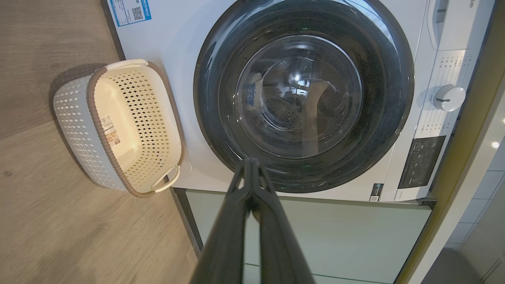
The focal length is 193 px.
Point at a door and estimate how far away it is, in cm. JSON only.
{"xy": [303, 95], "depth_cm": 46.0}
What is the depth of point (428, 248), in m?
0.510
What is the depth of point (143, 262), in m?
0.593
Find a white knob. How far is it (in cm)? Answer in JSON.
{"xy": [447, 98], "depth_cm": 36.9}
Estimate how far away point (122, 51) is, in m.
0.509
